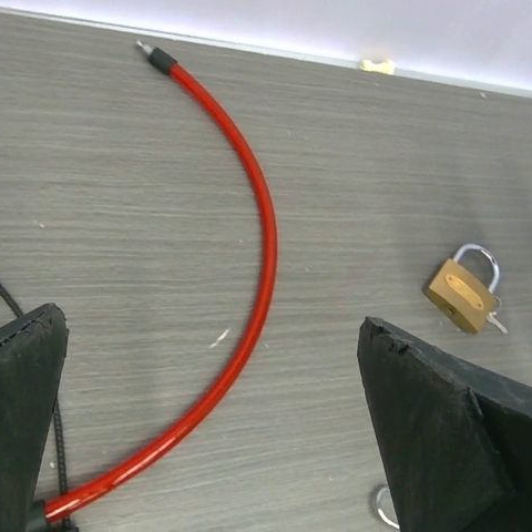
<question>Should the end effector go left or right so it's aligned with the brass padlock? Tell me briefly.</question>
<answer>Right, no doubt.</answer>
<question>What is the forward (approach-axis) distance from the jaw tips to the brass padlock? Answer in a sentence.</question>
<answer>That'd be 21.1 centimetres.</answer>
